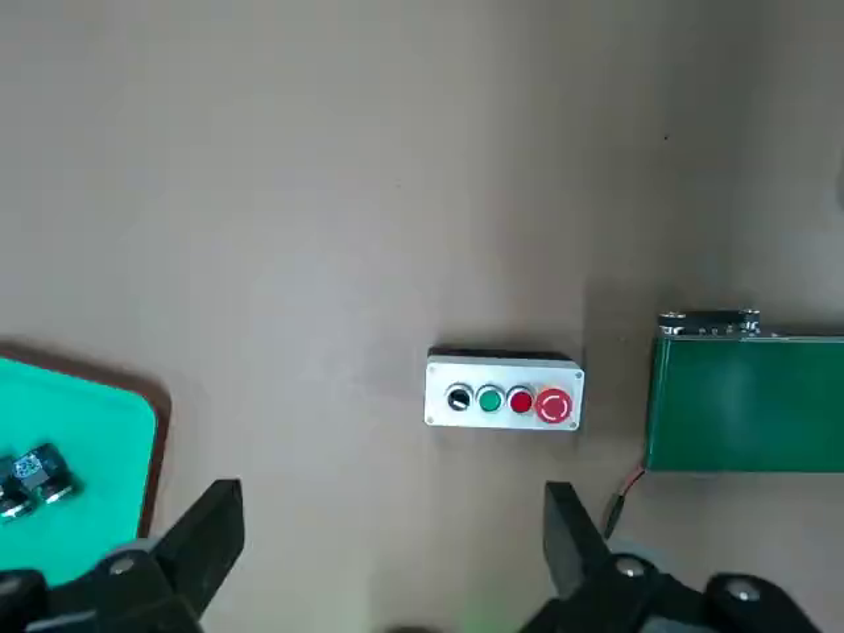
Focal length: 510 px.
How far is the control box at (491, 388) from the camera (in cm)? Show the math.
Real size ≈ 16.8 cm
Endpoints: (426, 386), (582, 393)
Size in the image = √((582 - 426)² + (393 - 386)²) = 156 px
Distance from the camera = focal length · real size / size in the image = 510 · 16.8 / 156 = 54.9 cm
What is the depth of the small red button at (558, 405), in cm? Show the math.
Real size ≈ 3.7 cm
Endpoints: (536, 405), (571, 405)
Size in the image = 571 - 536 = 35 px
Distance from the camera = focal length · real size / size in the image = 510 · 3.7 / 35 = 53.9 cm
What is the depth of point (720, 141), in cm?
56.0
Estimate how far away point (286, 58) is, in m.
0.552
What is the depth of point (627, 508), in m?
0.649
